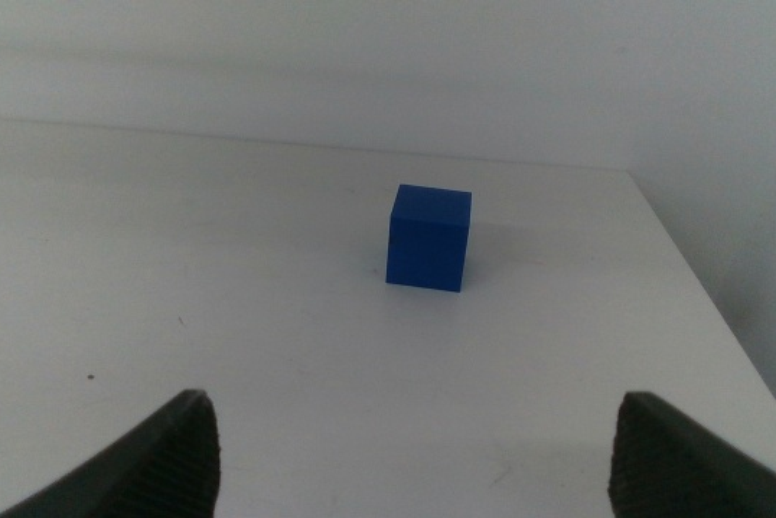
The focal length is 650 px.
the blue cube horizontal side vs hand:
Right
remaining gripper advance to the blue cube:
11.8 inches
